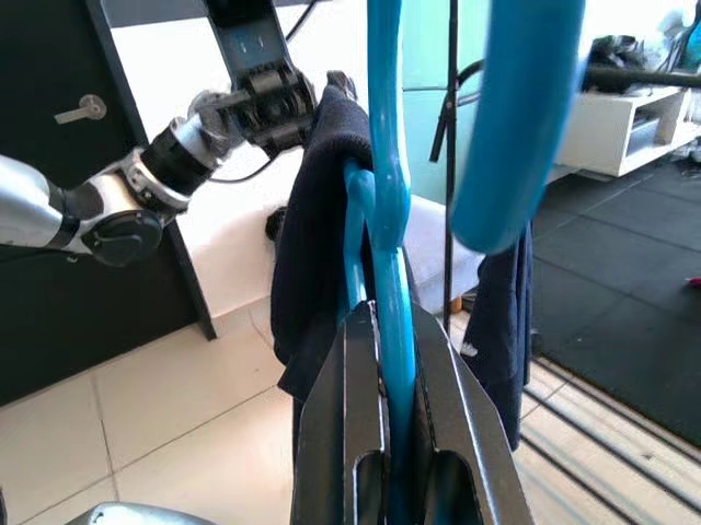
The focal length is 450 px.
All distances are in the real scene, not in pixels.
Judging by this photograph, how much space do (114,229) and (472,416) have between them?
37.7cm

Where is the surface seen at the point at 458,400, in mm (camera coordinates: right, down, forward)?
(17, 23, 71)

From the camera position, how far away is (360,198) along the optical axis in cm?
9.6

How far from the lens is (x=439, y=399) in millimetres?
70

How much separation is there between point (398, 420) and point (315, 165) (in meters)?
0.074

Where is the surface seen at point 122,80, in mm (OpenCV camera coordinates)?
(-547, -421, 1062)

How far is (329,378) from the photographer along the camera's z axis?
75 millimetres

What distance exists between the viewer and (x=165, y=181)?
0.376 meters

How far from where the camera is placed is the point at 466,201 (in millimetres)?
62

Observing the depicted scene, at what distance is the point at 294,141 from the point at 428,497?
280mm

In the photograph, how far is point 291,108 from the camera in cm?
30.1

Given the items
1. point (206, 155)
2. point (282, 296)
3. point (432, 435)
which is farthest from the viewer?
point (206, 155)

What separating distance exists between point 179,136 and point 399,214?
33.1 cm

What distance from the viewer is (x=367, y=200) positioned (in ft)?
0.294

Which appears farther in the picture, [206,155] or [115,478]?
[115,478]

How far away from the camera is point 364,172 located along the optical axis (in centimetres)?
10.4

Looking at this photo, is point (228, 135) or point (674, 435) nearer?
point (228, 135)

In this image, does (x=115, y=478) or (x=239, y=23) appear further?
(x=115, y=478)

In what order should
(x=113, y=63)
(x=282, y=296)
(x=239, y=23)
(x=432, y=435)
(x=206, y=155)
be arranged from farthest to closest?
(x=113, y=63)
(x=206, y=155)
(x=239, y=23)
(x=282, y=296)
(x=432, y=435)

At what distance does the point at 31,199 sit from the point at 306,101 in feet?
0.727

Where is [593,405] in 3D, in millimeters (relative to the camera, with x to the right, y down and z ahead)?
(633, 391, 1149)

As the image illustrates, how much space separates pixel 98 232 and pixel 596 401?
1233 mm

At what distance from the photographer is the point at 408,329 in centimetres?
7.6
